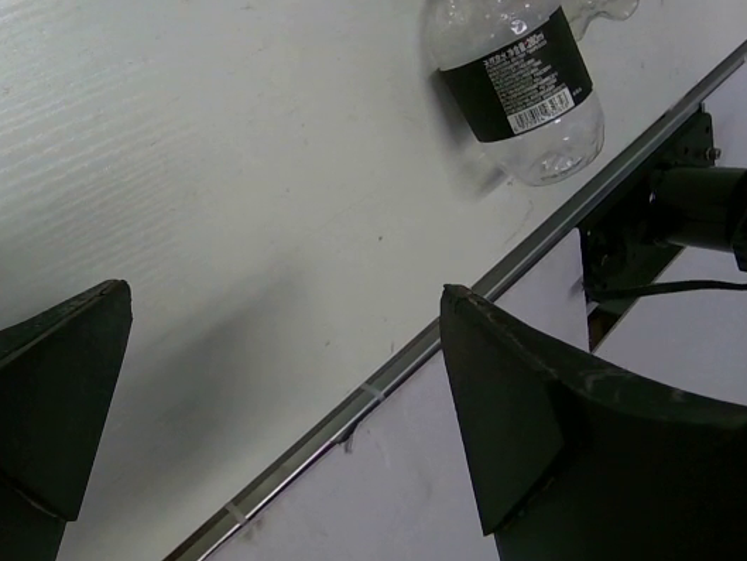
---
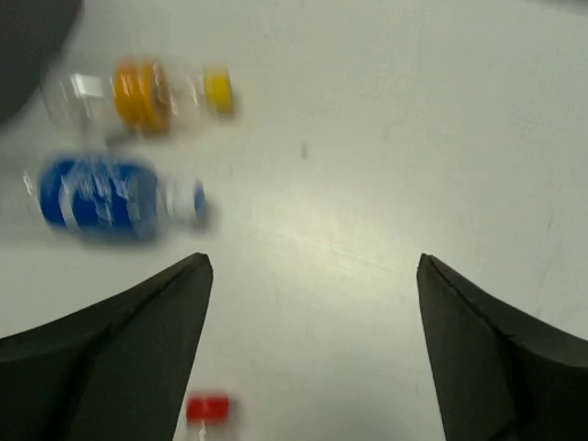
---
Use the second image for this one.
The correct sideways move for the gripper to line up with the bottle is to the left.
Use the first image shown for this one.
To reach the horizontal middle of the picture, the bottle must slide left.
